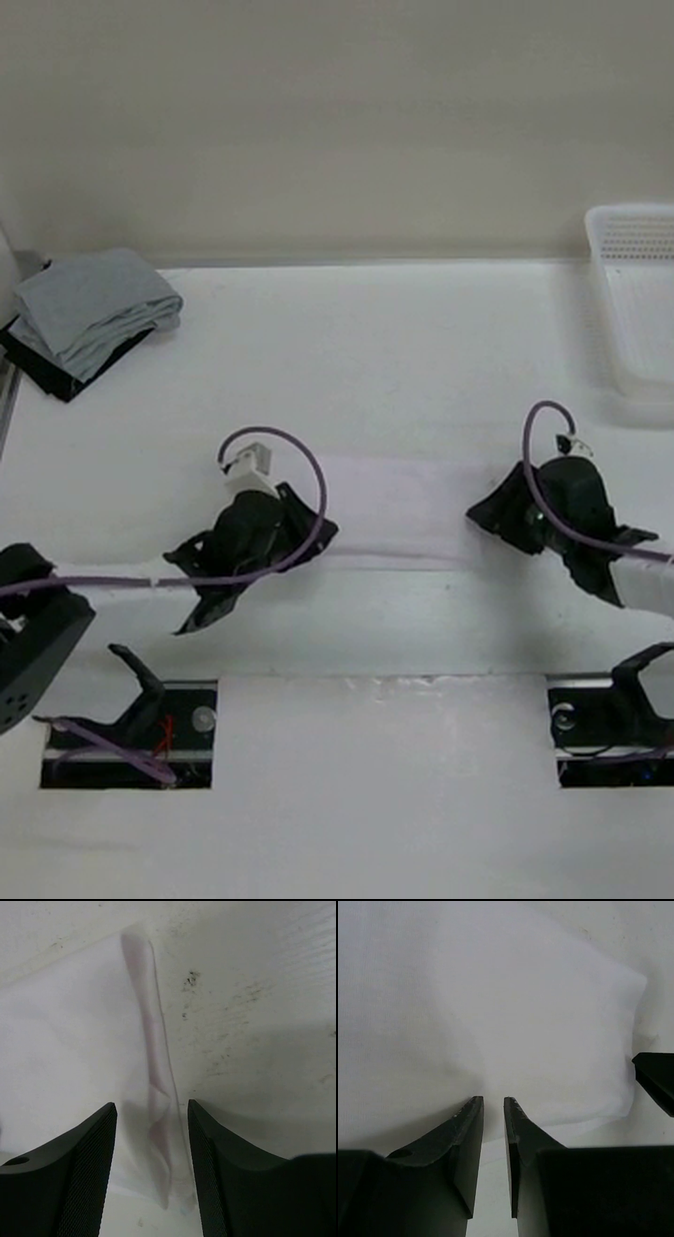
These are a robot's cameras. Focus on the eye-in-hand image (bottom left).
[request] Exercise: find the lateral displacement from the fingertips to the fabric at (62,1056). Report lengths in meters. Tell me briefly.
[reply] Roughly 0.071 m to the left.
